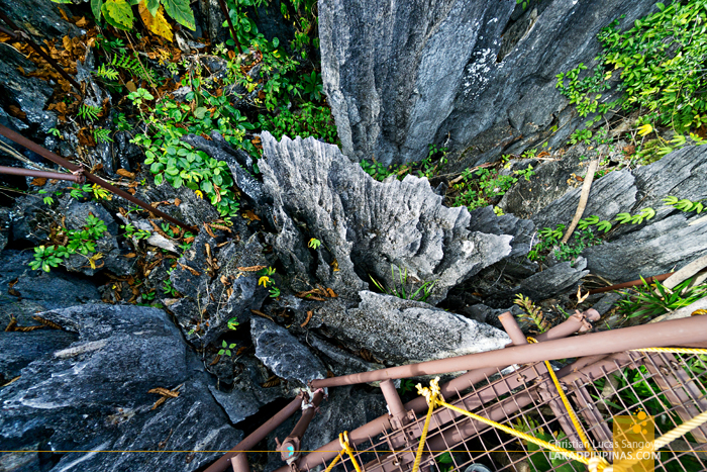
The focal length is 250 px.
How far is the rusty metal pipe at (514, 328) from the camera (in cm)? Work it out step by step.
Endpoints: (503, 312), (520, 344)
Physical span ≈ 27.4 cm
Span in the image = sqrt((520 - 503)^2 + (344 - 312)^2) = 36 px
Depth = focal length * physical span / span in the image = 250 * 27.4 / 36 = 190.3 cm
